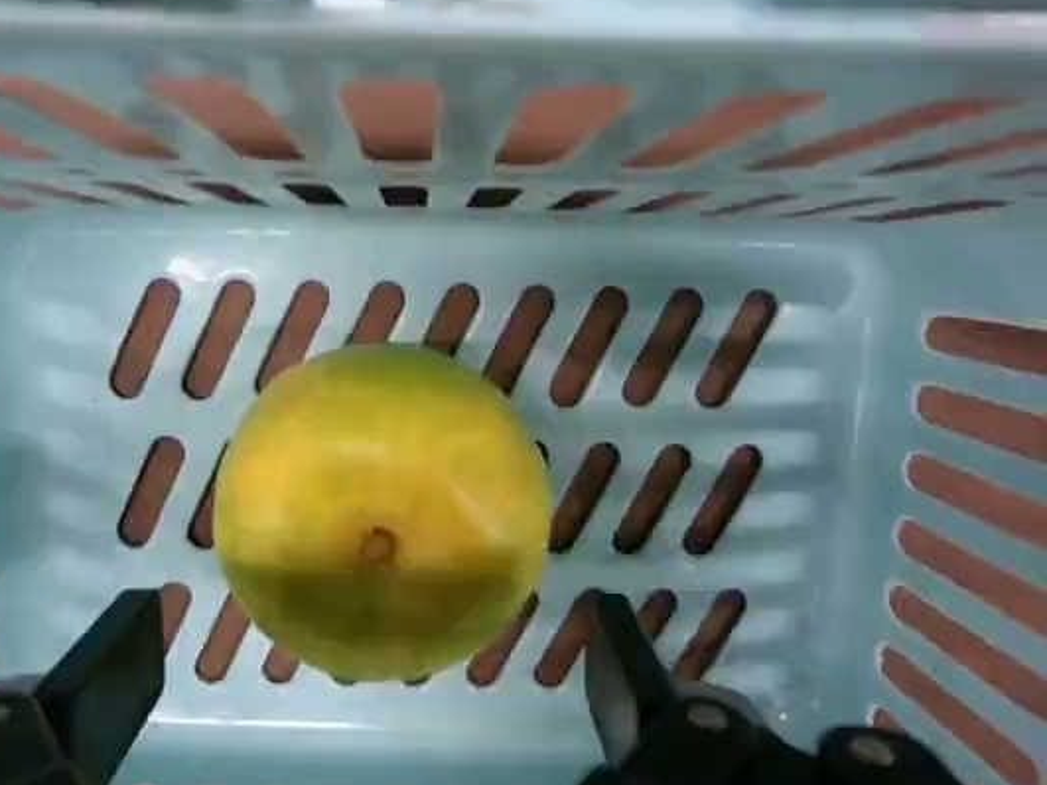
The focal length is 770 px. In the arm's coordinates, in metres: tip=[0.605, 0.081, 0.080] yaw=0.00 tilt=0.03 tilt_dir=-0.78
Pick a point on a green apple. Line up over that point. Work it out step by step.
Green apple: at (385, 513)
Spot straight below the gripper: (381, 580)
Error right in the image ≈ 0.001 m
Error up in the image ≈ 0.015 m
Image right, in the arm's axes = (cos(yaw), sin(yaw)) = (cos(0.00), sin(0.00)) = (1.000, 0.000)
Image up, in the arm's axes = (-sin(yaw), cos(yaw)) = (0.000, 1.000)
Move = error right · image right + error up · image up = 0.001 · (1.000, 0.000) + 0.015 · (0.000, 1.000) = (0.001, 0.015) m
Target = tip + move = (0.605, 0.081) + (0.001, 0.015) = (0.606, 0.096) m
Length of the move = √(0.001² + 0.015²) = 0.015 m
Lined up before the move (within 0.02 m)? 0.015 < 0.02, so yes
